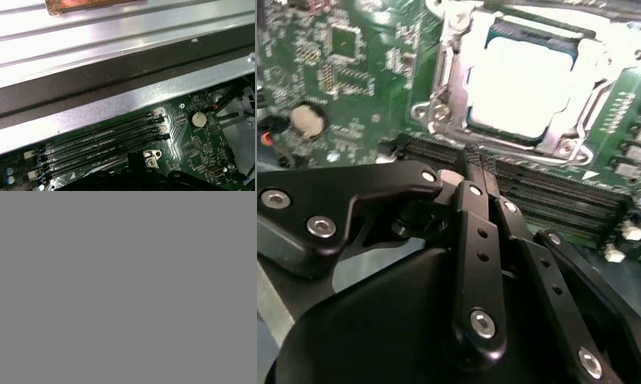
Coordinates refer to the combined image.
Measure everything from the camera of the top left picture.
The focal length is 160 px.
The depth at the spot at pixel (x=243, y=105) is 23.9 cm.
The camera's distance to the round coin battery seen at (x=198, y=118) comes out to 20.4 cm.
From the viewpoint of this photo, the spot at pixel (x=80, y=160) is 18.2 cm away.
Measured from the camera, the farther of the spot at pixel (x=195, y=153) and the spot at pixel (x=49, y=166) is the spot at pixel (x=195, y=153).
From the lens, the spot at pixel (x=179, y=114) is about 20.8 cm away.
